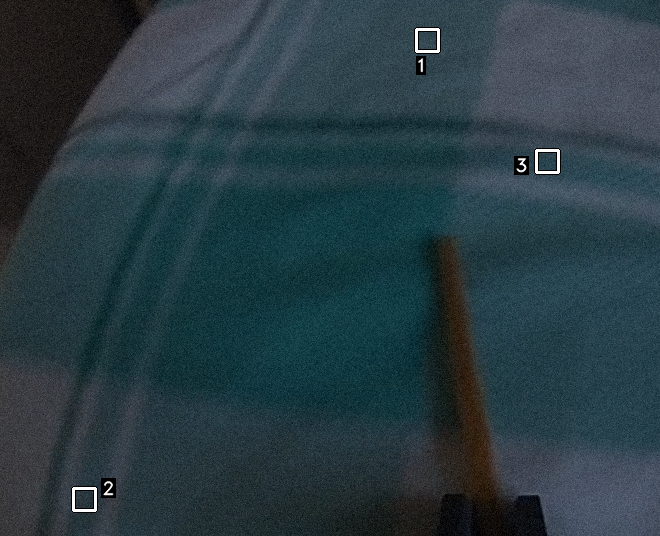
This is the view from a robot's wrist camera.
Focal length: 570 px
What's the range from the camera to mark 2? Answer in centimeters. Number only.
13.7
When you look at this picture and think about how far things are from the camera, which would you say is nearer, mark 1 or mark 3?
mark 3
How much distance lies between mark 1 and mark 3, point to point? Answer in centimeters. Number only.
7.3
